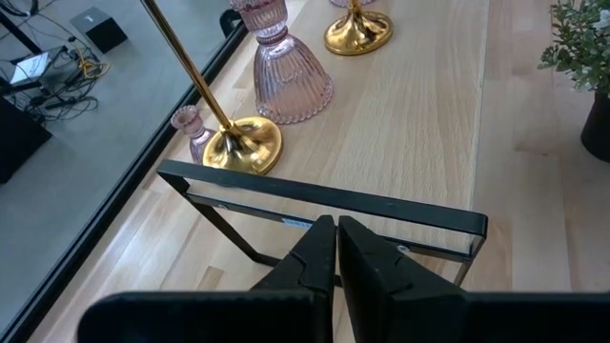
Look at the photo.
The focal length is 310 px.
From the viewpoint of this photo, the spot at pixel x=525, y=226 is 30.4 centimetres away.
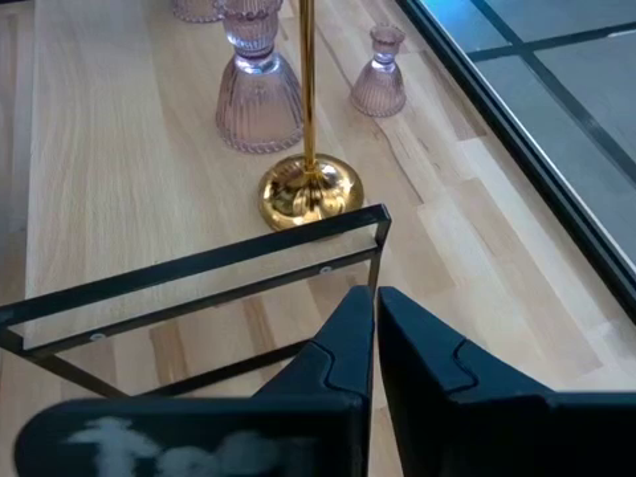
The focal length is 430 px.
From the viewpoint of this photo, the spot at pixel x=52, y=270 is 25.1 centimetres away.
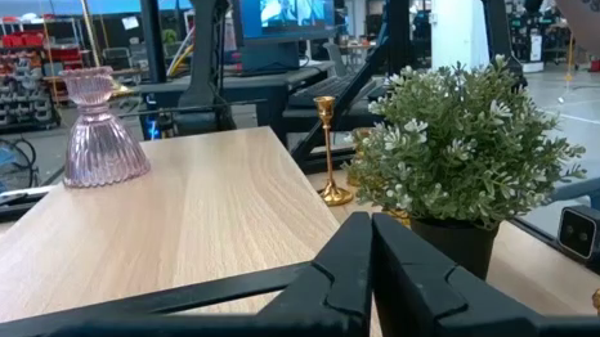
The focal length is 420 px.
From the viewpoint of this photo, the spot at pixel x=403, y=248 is 8.1 centimetres away.
